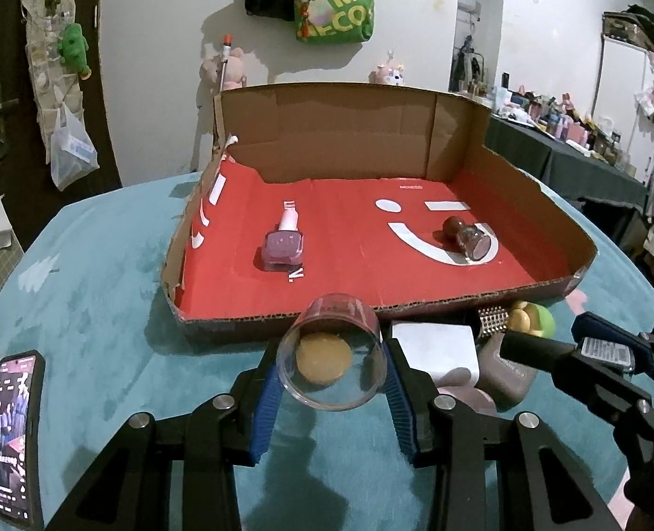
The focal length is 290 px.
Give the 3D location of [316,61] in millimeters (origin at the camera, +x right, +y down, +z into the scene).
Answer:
(-51, -920, 1065)

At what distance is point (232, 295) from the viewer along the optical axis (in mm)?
210

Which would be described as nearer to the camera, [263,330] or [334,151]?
[263,330]

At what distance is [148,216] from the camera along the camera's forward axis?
0.33m

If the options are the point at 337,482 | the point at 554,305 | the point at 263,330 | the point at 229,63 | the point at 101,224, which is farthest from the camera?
the point at 229,63

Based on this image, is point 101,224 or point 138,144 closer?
point 101,224

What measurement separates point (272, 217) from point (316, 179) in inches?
4.25

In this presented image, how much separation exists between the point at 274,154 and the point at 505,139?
3.638ft

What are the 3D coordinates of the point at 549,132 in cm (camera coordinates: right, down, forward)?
(122.7, -75.3, 112.3)

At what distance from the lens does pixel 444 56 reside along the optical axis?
1075 millimetres

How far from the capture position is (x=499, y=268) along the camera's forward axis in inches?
10.22

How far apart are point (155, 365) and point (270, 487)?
117 mm

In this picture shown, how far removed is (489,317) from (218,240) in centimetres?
23.1

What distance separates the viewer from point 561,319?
210 mm

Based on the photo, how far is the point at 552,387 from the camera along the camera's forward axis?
159 mm

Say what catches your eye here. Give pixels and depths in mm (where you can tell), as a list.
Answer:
- white block [433,354]: 165 mm
- brown case [506,379]: 153 mm
- pink bottle [283,241]: 247 mm
- cardboard box [335,129]: 347 mm
- teal counter [91,312]: 203 mm
- clear cup [333,351]

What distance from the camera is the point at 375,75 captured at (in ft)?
3.69

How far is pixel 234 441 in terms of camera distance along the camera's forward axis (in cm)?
6.4
